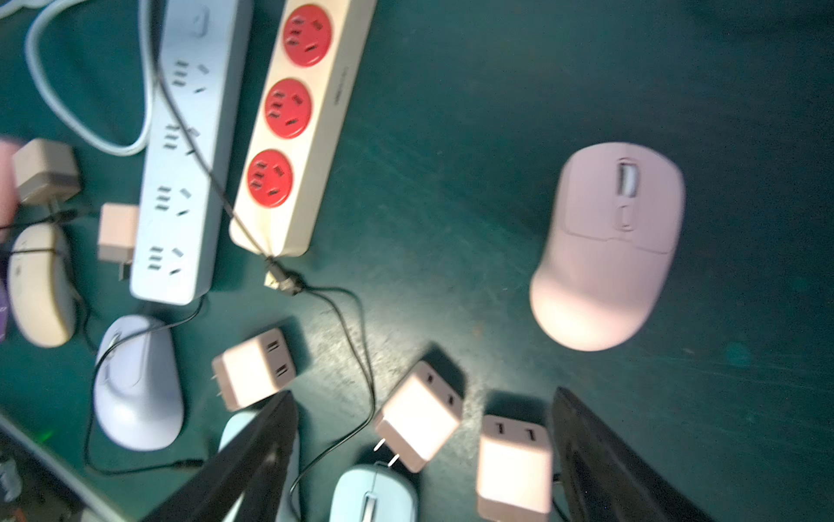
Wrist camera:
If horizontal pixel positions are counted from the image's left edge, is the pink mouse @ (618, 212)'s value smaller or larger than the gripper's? Larger.
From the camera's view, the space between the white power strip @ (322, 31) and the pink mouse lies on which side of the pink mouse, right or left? Left.
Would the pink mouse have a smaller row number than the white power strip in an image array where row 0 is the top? No.
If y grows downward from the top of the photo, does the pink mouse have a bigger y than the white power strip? Yes.
